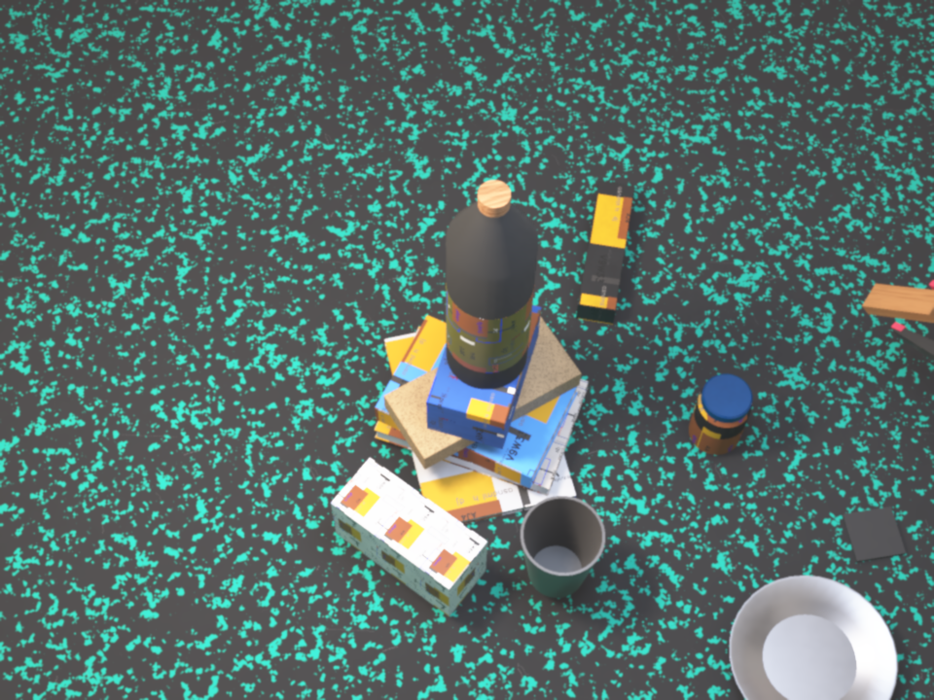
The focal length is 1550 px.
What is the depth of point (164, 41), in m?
2.068
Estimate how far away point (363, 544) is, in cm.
170.7
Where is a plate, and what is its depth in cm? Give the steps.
Pixel: (811, 644)
Edges: (730, 637), (891, 637)
Size in the image = 891 - 730 = 161 px
Actual size ≈ 17.6 cm
Depth = focal length · actual size / size in the image = 1550 · 17.6 / 161 = 169.4 cm
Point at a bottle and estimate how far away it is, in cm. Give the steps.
Pixel: (489, 289)
Edges: (446, 284), (533, 284)
Size in the image = 533 - 446 = 87 px
Actual size ≈ 8.5 cm
Depth = focal length · actual size / size in the image = 1550 · 8.5 / 87 = 151.4 cm
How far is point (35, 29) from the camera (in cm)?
207.5
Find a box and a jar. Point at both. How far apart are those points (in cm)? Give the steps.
Box: pixel (410, 536), depth ≈ 164.7 cm
Jar: pixel (720, 414), depth ≈ 170.9 cm
Offset in the image plane ≈ 36.4 cm
Depth offset = 170.9 - 164.7 = 6.2 cm
Straight-line distance = √(offset in the image plane² + depth offset²) = √(36.4² + 6.2²) = 36.9 cm
